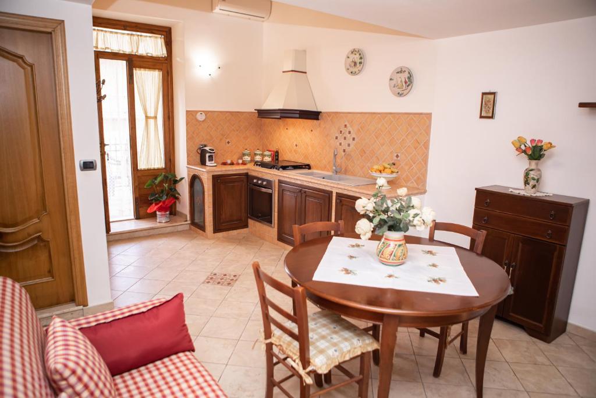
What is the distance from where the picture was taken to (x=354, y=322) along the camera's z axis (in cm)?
325

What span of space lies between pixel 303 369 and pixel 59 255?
7.18ft

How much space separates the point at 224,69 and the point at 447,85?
3.12 metres

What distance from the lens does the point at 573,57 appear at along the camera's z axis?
3025 mm

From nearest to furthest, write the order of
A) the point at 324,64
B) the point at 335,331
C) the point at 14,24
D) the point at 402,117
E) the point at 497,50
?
the point at 335,331
the point at 14,24
the point at 497,50
the point at 402,117
the point at 324,64

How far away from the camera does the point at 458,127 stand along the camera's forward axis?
3764 millimetres

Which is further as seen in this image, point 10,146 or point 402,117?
point 402,117

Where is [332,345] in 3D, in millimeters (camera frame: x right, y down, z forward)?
(174, 735, 2051)

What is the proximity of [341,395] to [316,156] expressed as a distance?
332 centimetres

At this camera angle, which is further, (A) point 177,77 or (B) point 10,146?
(A) point 177,77

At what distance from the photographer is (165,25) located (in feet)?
17.8

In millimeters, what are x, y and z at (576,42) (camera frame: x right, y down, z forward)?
(2048, -1151, 2996)

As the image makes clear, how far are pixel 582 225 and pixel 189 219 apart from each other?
452 cm

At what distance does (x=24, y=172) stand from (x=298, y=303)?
2.28 meters

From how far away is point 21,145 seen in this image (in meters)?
2.84

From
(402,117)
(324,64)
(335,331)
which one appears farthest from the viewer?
(324,64)

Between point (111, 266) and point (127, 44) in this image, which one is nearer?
point (111, 266)

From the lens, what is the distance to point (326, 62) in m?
4.98

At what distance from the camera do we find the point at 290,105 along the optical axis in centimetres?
504

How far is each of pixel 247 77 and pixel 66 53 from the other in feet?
10.6

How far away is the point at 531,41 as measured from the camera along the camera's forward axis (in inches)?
127

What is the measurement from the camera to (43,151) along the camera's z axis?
2904mm

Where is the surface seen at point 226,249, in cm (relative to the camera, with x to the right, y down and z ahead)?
(-88, 62, 500)
